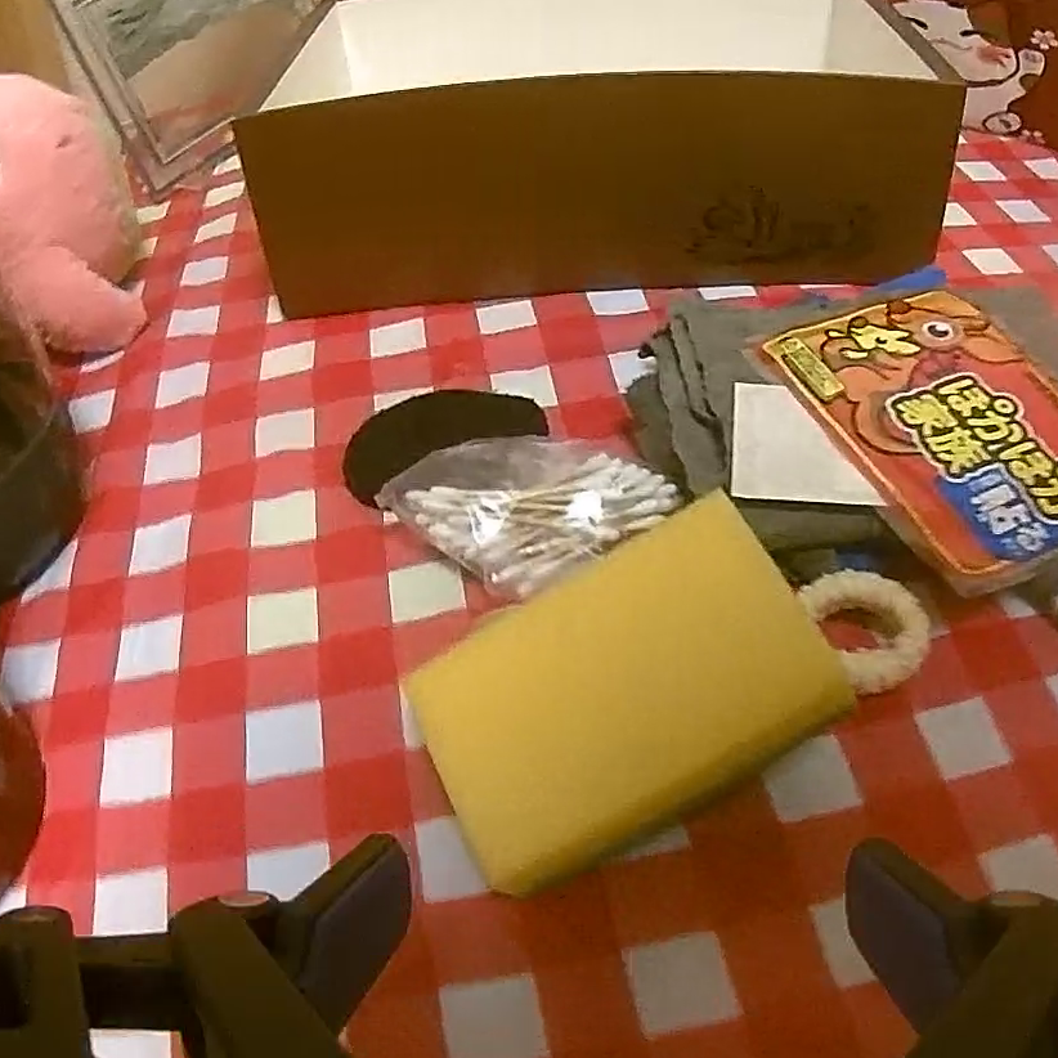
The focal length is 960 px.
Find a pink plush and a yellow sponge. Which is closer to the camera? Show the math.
Pink plush: pixel (3, 189), depth: about 36.7 cm
Yellow sponge: pixel (627, 691), depth: about 25.8 cm
Depths: 25.8 < 36.7
Answer: yellow sponge
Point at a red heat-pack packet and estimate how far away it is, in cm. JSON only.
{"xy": [981, 447], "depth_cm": 32.4}
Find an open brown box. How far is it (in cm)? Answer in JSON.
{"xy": [595, 189], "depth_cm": 41.5}
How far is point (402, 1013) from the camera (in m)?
0.249
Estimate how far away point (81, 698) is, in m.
0.320
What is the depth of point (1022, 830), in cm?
27.8
